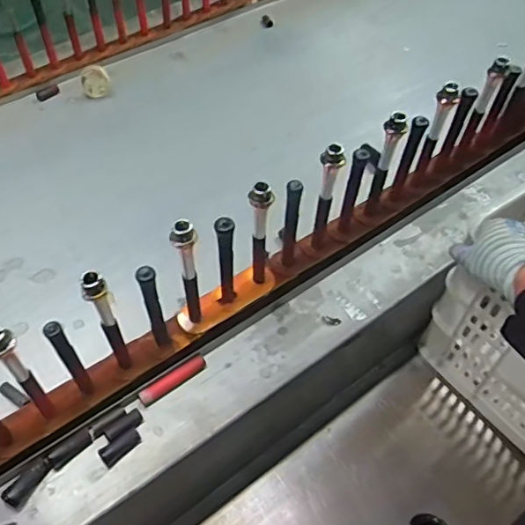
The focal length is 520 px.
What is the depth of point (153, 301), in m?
0.588
